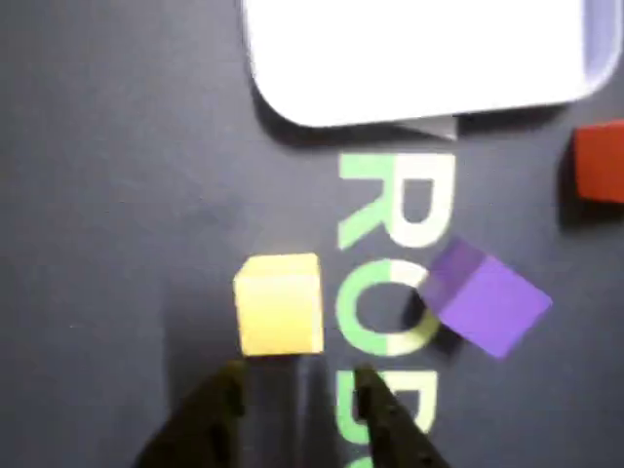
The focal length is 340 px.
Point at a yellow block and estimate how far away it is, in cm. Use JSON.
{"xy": [280, 304], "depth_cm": 11.5}
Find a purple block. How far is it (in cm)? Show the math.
Position in the image: (487, 300)
Edge pixels: (456, 334), (505, 265)
Size in pixels = sqrt((505 - 456)**2 + (334 - 265)**2) = 85 px
True size ~ 2.9 cm
Depth = focal length * true size / size in pixels = 340 * 2.9 / 85 = 11.6 cm
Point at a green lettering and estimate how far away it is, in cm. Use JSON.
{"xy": [395, 211], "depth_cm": 14.1}
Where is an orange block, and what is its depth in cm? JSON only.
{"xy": [597, 163], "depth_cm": 12.8}
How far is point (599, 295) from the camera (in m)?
0.15
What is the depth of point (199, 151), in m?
0.13
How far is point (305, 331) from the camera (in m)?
0.12
